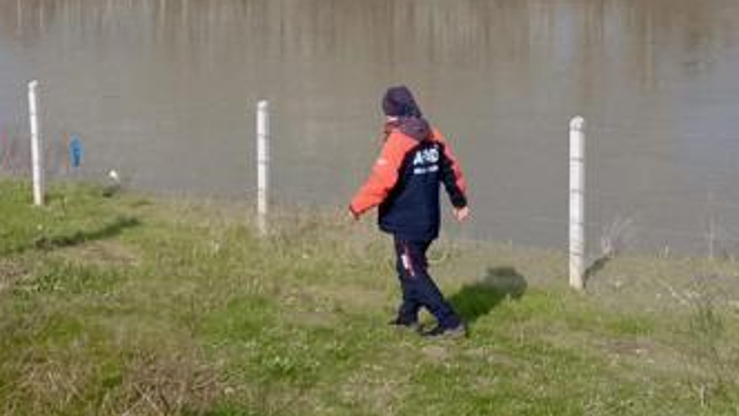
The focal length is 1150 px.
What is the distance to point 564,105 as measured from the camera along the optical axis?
1862 centimetres

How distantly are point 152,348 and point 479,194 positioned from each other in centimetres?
699

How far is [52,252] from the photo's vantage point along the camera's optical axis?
9.81 meters

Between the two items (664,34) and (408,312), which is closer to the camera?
(408,312)

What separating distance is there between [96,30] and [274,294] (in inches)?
1027

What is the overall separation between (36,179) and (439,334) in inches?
233

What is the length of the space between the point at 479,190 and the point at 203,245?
4379mm

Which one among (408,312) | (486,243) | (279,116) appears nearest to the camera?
(408,312)

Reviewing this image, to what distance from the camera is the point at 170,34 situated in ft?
102

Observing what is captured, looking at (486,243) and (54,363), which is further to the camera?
(486,243)

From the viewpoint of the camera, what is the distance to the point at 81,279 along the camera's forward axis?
8.78 metres

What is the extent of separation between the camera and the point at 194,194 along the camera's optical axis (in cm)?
1371

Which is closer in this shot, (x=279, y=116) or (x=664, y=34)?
(x=279, y=116)

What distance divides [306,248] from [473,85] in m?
11.2

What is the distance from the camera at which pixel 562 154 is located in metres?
15.0

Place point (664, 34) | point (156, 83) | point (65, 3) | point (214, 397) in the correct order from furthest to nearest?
point (65, 3) → point (664, 34) → point (156, 83) → point (214, 397)

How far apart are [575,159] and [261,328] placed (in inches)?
113

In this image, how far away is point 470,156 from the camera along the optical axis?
49.3 feet

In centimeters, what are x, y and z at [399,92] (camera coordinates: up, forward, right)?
(73, 729, 18)

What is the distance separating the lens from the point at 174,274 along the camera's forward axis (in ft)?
29.8

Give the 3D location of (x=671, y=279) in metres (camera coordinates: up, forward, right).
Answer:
(-0.57, 9.49, 2.41)

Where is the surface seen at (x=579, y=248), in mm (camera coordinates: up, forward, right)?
(-308, 9092, 1618)

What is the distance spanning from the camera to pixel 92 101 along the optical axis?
2050cm
